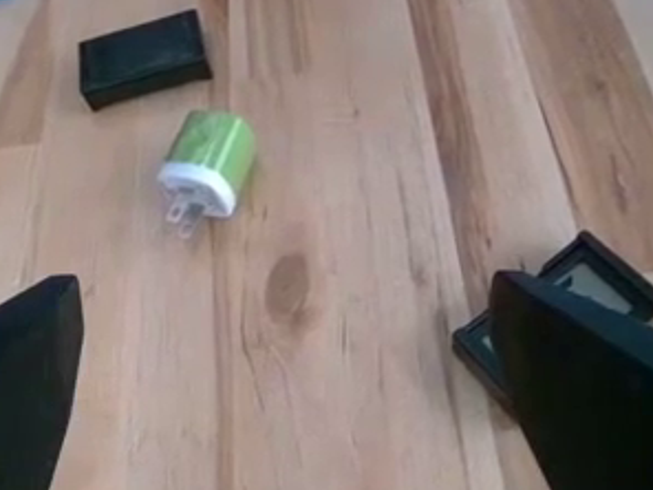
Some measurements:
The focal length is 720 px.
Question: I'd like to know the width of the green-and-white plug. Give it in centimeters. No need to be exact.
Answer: 3 centimeters

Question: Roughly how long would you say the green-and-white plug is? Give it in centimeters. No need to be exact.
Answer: 5 centimeters

